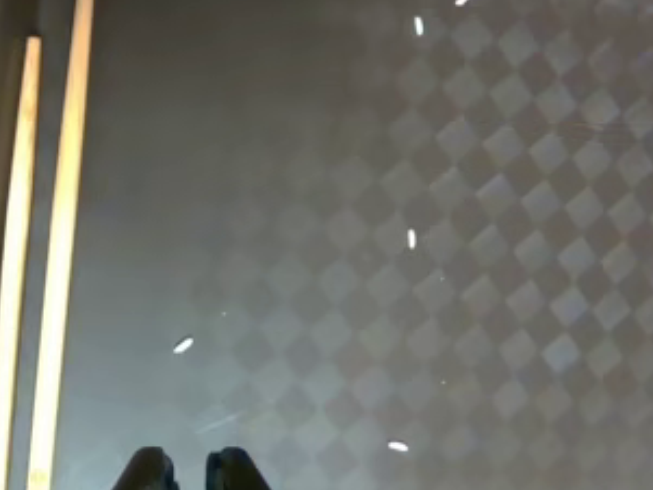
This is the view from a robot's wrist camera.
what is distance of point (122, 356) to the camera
That's 0.221 meters.
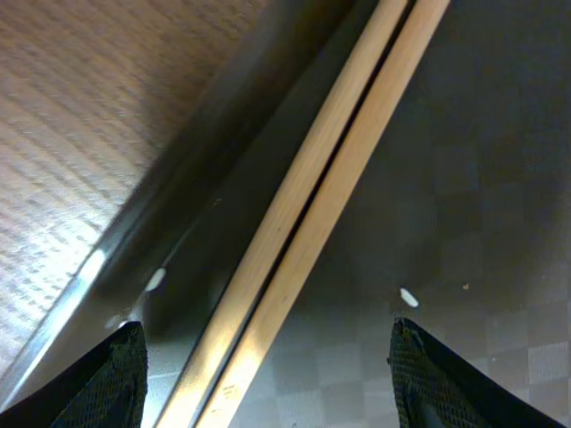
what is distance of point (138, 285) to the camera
That's 0.102 meters.
